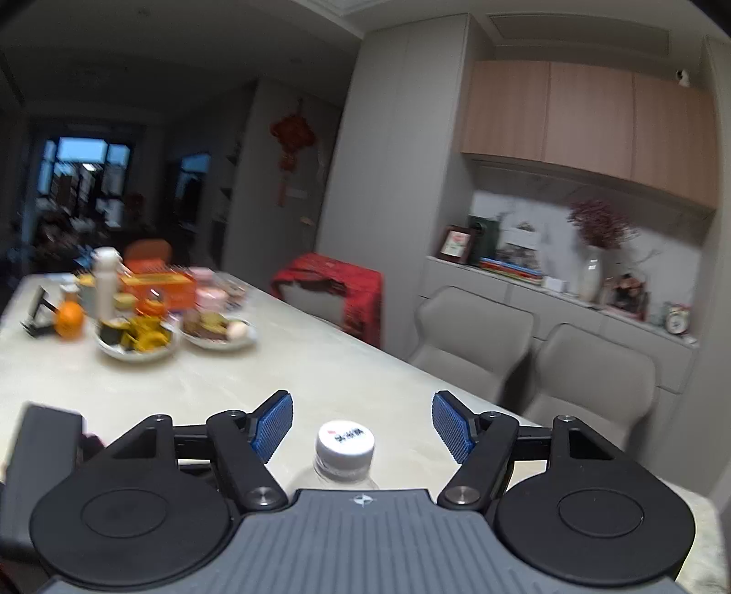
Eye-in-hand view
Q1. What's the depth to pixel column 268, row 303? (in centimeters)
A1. Estimated at 108.1 centimeters.

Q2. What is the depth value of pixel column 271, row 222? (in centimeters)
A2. Estimated at 320.6 centimeters.

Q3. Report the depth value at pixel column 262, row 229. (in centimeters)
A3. About 316.1 centimeters.

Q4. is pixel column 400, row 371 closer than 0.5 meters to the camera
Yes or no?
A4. no

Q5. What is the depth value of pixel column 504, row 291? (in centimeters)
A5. Its depth is about 135.8 centimeters.

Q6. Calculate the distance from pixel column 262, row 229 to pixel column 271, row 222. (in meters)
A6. Around 0.116 meters.

